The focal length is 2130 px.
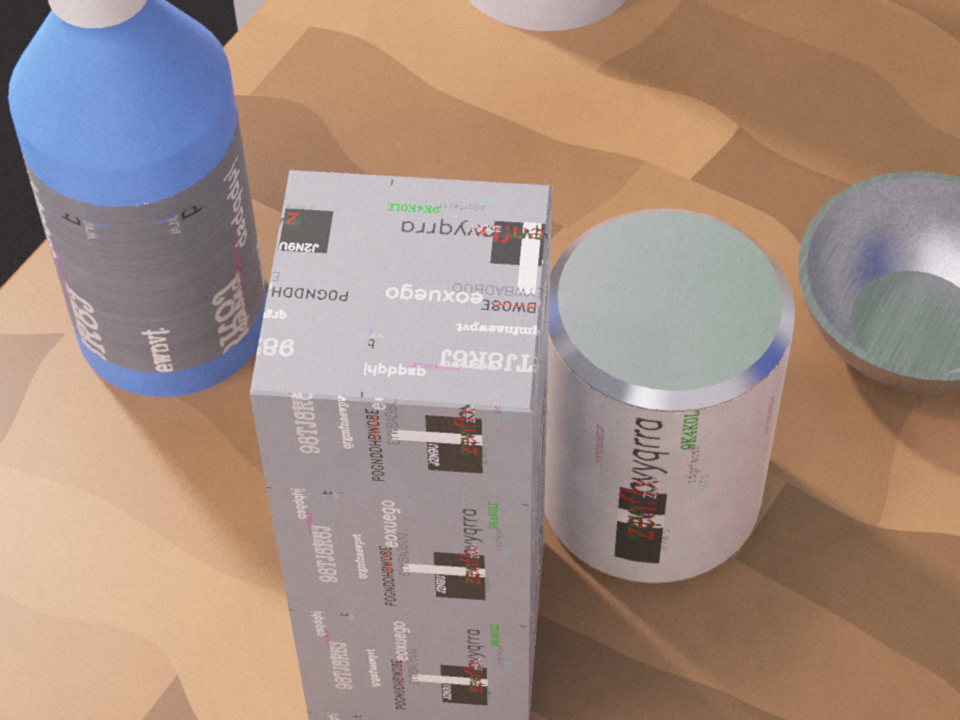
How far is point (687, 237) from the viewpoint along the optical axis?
63.9 cm

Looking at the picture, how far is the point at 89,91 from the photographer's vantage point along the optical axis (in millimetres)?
631

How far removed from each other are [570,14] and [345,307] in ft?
1.085

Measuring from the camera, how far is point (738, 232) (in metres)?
0.640

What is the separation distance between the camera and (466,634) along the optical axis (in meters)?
0.612

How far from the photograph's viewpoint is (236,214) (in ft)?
2.269

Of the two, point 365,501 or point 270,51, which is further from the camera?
point 270,51

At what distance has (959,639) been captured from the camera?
683 millimetres

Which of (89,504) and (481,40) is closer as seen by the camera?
(89,504)

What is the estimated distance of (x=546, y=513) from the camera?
0.704 m

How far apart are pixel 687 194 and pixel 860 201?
6.9 centimetres

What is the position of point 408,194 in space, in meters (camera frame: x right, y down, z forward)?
(-0.019, -0.043, 0.552)

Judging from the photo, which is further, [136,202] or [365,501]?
[136,202]

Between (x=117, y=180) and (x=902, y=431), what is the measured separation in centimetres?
27.9

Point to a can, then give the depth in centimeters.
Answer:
(662,392), 60.7 centimeters

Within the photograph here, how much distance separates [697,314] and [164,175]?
0.167 m

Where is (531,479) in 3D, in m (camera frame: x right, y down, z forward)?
(0.013, 0.030, 0.539)

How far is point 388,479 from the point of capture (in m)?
0.545
